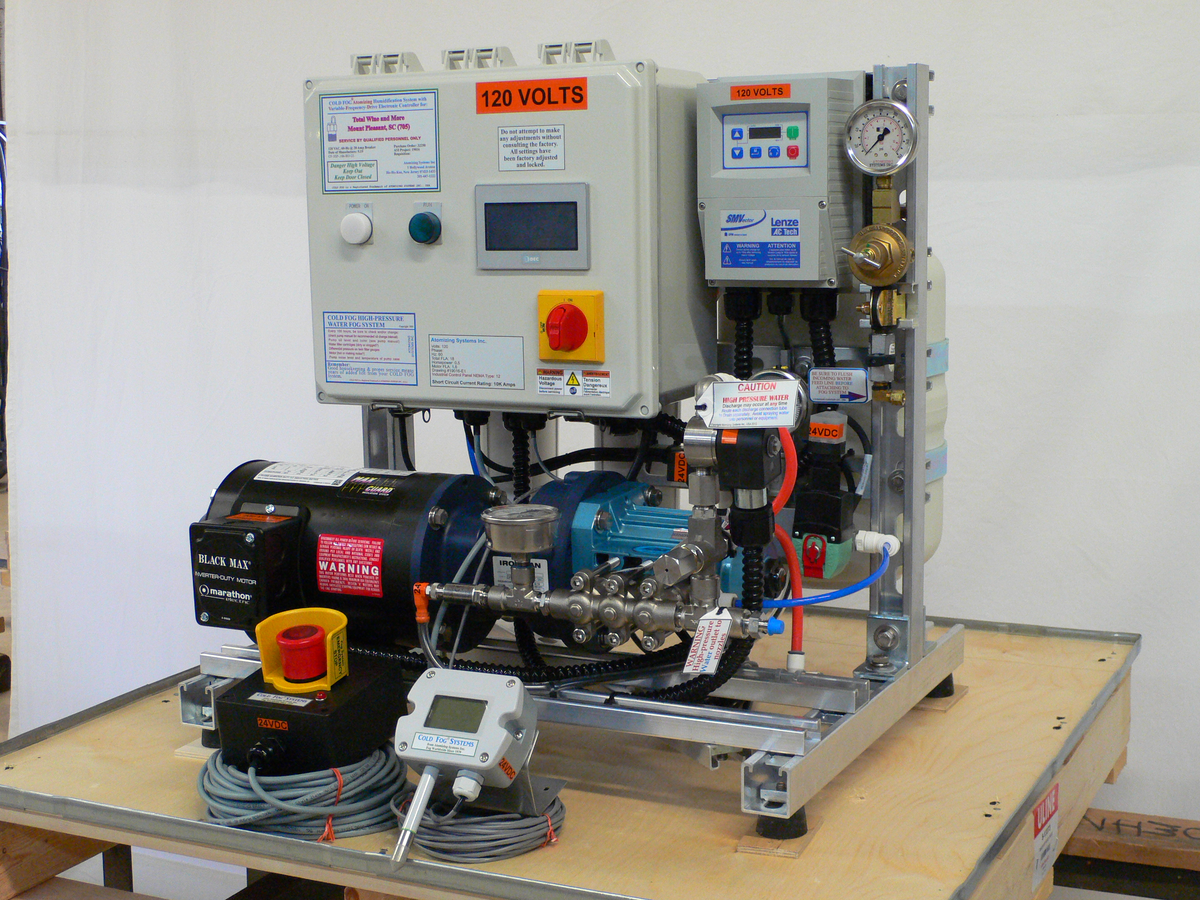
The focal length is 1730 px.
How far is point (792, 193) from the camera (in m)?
1.557
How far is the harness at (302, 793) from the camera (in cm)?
151.0
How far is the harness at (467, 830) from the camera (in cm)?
143.7
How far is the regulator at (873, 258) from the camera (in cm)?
157.0
